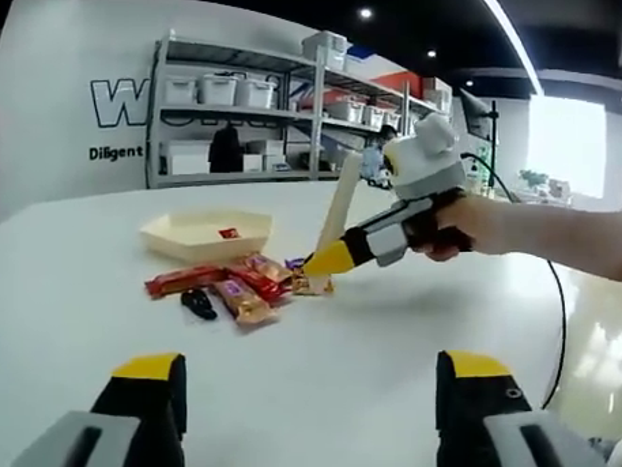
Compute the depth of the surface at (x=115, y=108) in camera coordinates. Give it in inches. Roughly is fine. Measured from the camera, the surface at (x=115, y=108) is 77 in away.
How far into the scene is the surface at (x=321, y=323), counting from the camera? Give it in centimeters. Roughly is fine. In camera coordinates, the surface at (x=321, y=323) has a depth of 24 cm.
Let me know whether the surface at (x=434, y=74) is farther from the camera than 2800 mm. yep
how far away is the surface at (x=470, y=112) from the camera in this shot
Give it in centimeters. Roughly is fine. Measured from the camera, the surface at (x=470, y=112) is 175 cm away.
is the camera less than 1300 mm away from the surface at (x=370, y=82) nope
